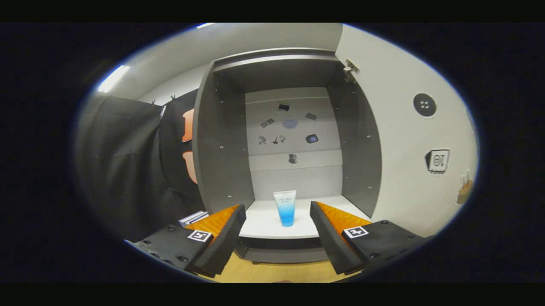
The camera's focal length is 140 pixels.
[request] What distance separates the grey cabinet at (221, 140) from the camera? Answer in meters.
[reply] 0.377 m.
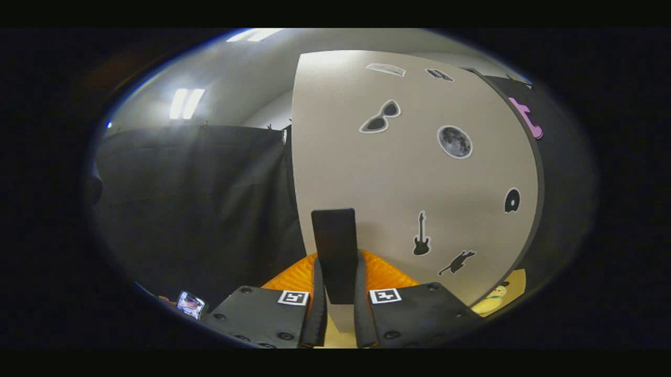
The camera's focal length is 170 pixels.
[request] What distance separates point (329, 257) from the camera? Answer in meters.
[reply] 0.133 m.
